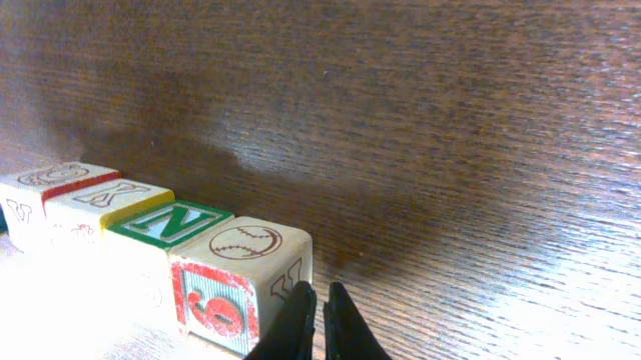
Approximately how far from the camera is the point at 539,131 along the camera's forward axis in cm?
7.1

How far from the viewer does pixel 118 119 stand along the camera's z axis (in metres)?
0.129

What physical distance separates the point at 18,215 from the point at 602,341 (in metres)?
0.183

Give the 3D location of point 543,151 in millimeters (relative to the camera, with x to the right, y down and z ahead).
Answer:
(50, -6, 71)

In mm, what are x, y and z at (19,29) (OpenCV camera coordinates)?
(-131, -66, 142)

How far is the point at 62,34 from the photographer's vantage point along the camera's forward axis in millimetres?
131

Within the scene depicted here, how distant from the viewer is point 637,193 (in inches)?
2.60

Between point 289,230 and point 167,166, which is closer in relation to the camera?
point 289,230

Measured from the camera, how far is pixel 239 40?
0.097 meters

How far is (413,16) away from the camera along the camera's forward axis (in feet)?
0.248

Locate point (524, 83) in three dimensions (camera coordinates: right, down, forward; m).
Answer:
(0.045, -0.021, 0.070)

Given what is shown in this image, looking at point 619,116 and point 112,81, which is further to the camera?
point 112,81

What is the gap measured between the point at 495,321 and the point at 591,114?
0.055m

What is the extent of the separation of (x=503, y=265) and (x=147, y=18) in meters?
0.133

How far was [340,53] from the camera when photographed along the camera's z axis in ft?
0.278

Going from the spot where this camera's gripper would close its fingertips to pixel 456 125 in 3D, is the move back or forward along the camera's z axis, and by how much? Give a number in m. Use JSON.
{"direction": "back", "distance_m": 0.017}

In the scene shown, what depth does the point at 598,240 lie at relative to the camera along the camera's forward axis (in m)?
0.071

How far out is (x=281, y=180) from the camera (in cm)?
10.3

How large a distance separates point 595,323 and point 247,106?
10.6 cm

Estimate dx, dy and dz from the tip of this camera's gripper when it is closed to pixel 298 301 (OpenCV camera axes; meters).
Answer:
(-0.004, -0.005, -0.017)

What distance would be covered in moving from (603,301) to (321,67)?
0.288ft

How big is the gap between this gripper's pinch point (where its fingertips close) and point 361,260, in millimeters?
17

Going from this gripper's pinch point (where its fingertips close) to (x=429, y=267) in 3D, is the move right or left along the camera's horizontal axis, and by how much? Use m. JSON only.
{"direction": "right", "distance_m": 0.031}

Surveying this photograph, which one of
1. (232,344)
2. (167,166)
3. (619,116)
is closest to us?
(619,116)

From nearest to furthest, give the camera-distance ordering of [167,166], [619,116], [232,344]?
[619,116] < [232,344] < [167,166]

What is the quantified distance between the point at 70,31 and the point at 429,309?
0.166 meters

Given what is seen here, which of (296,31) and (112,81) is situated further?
(112,81)
